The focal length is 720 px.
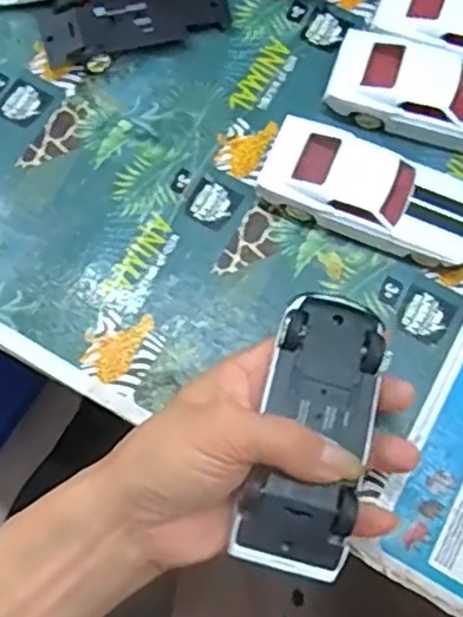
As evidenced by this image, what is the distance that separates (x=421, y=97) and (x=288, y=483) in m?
0.233

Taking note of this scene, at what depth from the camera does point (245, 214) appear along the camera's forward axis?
1.410 feet

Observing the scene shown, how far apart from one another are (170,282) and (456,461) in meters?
0.186

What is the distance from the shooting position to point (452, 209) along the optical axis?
0.403m

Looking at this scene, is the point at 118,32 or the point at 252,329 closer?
the point at 252,329

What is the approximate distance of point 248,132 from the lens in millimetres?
445

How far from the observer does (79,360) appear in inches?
16.04

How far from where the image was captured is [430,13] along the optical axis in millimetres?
430

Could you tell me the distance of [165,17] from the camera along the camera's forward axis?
0.458 m

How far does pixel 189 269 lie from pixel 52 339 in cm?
8.7

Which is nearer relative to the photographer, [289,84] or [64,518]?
[64,518]

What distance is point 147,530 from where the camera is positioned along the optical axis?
1.060ft

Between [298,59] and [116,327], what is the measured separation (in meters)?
0.209

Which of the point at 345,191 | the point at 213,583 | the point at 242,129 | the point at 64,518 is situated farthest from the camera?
the point at 213,583

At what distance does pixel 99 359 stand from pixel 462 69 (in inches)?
10.68

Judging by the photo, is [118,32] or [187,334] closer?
[187,334]

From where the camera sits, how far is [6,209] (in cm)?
43.6

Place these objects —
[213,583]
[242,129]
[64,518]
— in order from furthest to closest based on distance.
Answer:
[213,583], [242,129], [64,518]

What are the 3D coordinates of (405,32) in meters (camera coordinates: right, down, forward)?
(0.108, -0.171, 0.431)

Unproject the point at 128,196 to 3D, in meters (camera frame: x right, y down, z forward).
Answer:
(-0.063, -0.068, 0.434)

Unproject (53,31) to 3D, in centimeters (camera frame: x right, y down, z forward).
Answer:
(-11.5, -17.9, 45.6)

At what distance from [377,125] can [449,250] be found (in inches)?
3.73

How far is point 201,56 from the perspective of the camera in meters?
0.461
